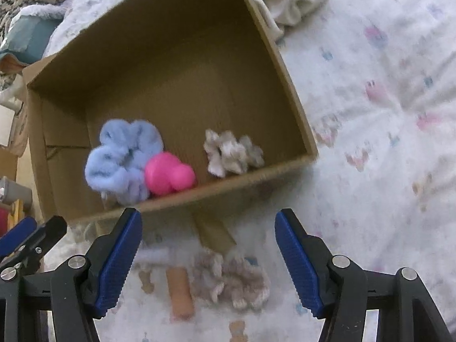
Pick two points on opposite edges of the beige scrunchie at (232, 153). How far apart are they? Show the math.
True size ≈ 5.3 cm
Edge pixels: (206, 155), (258, 146)
Apparent size = sqrt((258 - 206)^2 + (155 - 146)^2) = 53 px
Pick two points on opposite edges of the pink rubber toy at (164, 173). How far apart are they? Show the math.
True size ≈ 4.7 cm
Edge pixels: (145, 179), (190, 166)
Apparent size = sqrt((190 - 145)^2 + (179 - 166)^2) = 47 px
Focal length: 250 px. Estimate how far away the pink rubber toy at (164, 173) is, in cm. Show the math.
Distance = focal length * true size / apparent size = 250 * 4.7 / 47 = 25.0 cm
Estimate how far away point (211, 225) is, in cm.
22.5
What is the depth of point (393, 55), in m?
0.196
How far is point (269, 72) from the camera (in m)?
0.241
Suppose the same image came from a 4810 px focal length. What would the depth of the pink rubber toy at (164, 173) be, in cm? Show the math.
Distance = focal length * true size / apparent size = 4810 * 4.7 / 47 = 481.0 cm
